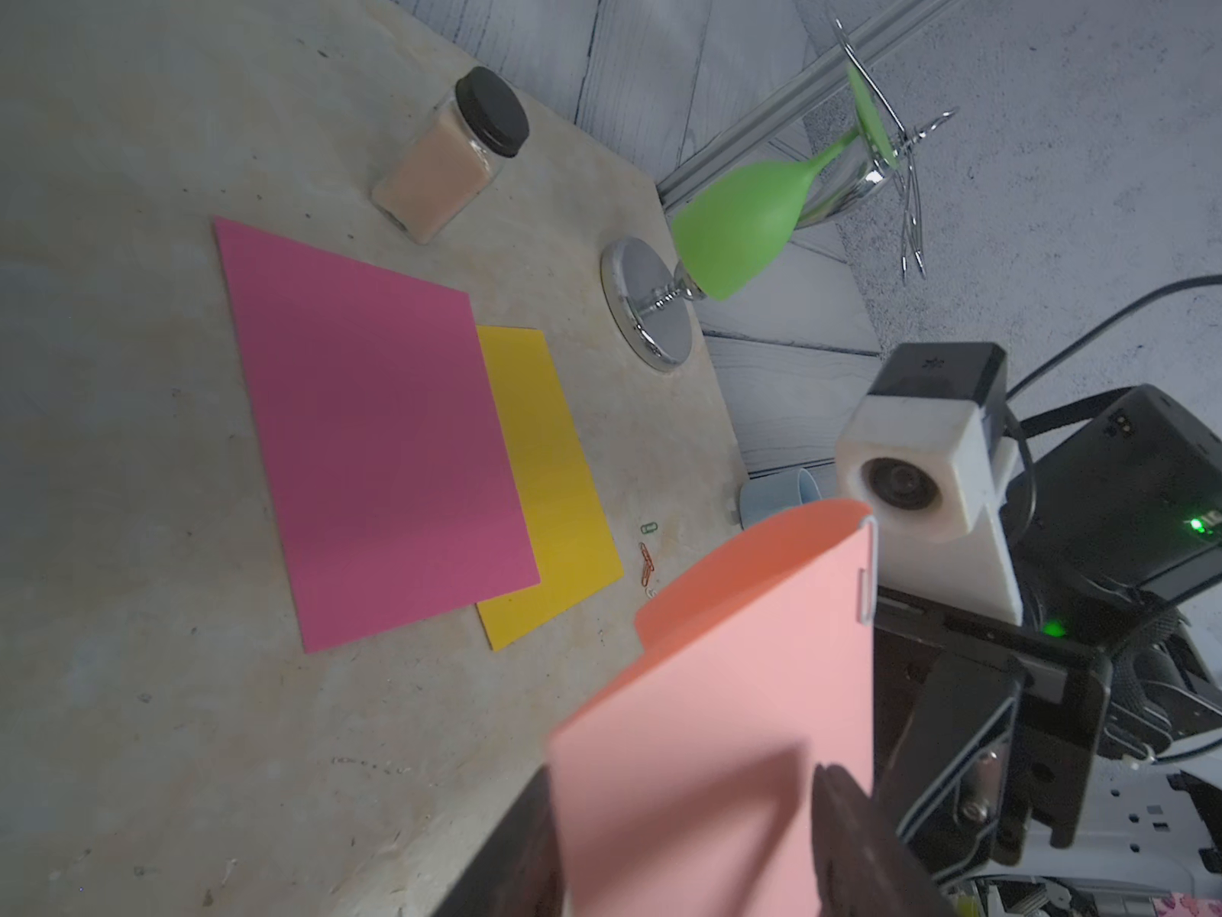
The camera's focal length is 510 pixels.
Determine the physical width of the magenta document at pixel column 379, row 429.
Maybe 14.4 centimeters.
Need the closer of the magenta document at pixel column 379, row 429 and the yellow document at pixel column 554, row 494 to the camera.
It's the magenta document.
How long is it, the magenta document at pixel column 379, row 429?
Approximately 20.4 centimeters.
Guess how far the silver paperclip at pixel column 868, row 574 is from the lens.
About 9.7 centimeters from the camera.
